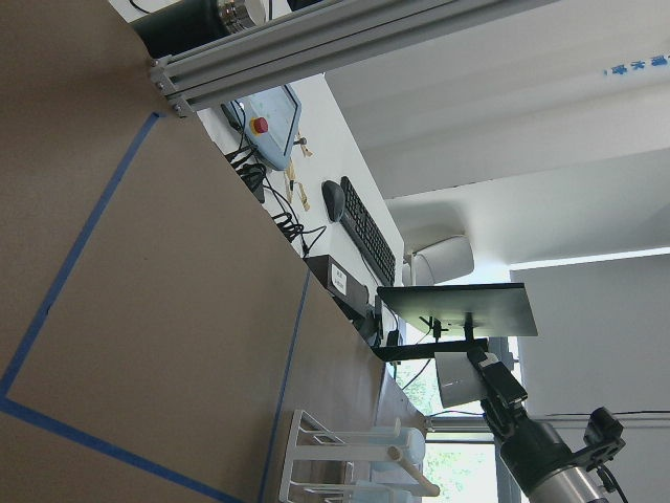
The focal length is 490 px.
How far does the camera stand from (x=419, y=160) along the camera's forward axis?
2.546m

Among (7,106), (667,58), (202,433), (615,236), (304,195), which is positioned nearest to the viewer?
(7,106)

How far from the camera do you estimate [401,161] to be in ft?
8.505

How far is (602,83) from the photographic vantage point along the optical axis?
219.4 cm

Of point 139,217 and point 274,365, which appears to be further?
point 274,365

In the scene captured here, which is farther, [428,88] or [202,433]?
[428,88]

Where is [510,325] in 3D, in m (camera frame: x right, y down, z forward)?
(0.450, 0.183, 1.255)

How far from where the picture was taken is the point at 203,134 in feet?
2.114

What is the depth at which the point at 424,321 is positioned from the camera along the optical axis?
1.267m

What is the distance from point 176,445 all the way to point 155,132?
35.3cm

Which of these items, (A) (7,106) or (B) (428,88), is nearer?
(A) (7,106)

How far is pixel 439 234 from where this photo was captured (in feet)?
8.861

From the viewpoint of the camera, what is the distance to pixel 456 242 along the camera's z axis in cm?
253.4

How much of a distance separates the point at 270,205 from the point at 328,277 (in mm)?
194

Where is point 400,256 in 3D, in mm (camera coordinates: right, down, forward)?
(241, 7, 1809)

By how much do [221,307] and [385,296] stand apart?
1.824 feet

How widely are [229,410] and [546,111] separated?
226.9cm

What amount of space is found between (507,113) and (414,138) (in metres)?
0.483

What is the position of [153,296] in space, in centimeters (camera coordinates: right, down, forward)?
(-19.8, 4.5, 52.9)

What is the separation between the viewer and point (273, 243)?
2.550 feet

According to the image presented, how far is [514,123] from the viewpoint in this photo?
240.7 centimetres

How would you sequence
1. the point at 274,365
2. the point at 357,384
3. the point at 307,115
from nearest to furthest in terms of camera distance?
the point at 274,365
the point at 357,384
the point at 307,115

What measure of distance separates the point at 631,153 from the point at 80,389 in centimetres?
230.1
